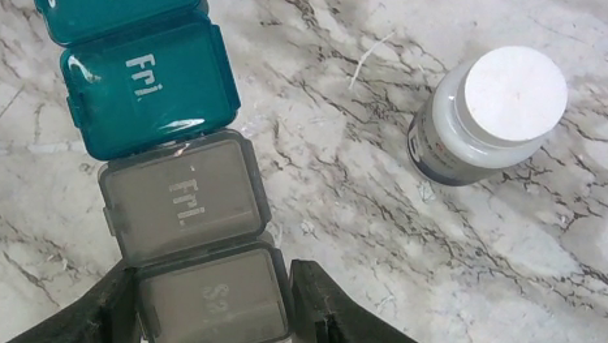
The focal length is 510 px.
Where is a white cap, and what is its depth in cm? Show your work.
Location: (511, 103)
Edge pixels: (458, 95), (566, 95)
Size in the image = 566 - 458 = 108 px
Real size: about 4.0 cm
Distance from the camera = focal length * real size / size in the image = 510 * 4.0 / 108 = 18.9 cm
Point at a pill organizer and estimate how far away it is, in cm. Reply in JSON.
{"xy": [216, 305], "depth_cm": 13.0}
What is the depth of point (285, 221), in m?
0.289
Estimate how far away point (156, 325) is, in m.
0.131
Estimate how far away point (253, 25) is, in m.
0.303
